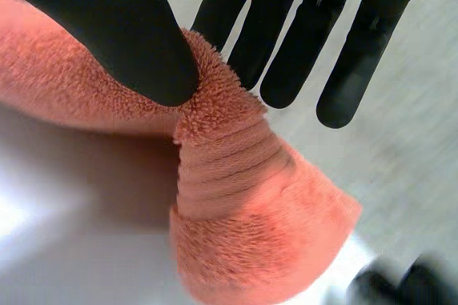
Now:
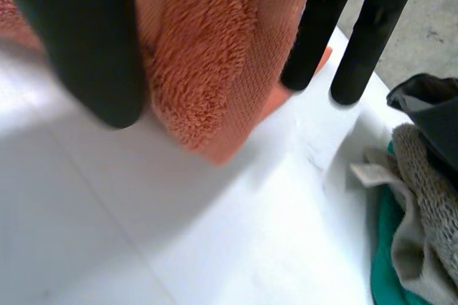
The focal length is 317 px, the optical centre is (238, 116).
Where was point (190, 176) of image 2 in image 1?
out of view
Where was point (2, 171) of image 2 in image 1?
out of view
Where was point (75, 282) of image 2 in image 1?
out of view
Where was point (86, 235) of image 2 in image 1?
out of view
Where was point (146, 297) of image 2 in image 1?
out of view
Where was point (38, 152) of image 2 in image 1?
out of view
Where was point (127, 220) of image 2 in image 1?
out of view
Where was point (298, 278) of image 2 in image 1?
out of view
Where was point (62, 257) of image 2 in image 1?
out of view
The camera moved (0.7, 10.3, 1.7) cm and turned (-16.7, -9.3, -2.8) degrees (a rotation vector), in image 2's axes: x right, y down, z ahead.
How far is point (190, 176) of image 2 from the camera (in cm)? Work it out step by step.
In image 1: out of view, so can't triangulate
Depth by eye ≈ 16.7 cm
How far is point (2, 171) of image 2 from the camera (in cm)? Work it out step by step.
In image 1: out of view, so can't triangulate
Depth by eye ≈ 11.5 cm
